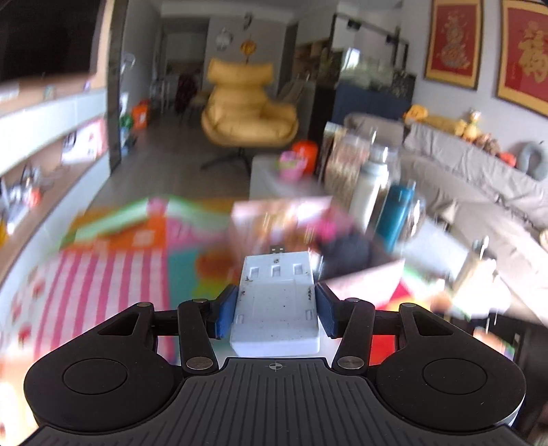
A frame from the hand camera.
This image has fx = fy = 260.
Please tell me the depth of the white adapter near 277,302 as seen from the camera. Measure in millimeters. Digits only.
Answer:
125
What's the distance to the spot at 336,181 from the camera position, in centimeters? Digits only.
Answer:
82.5
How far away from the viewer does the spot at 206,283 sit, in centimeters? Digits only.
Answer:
33.6
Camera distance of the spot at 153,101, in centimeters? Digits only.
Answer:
418.7
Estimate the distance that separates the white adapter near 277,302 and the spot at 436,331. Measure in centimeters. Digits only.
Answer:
7.7
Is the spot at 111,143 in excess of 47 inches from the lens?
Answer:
yes
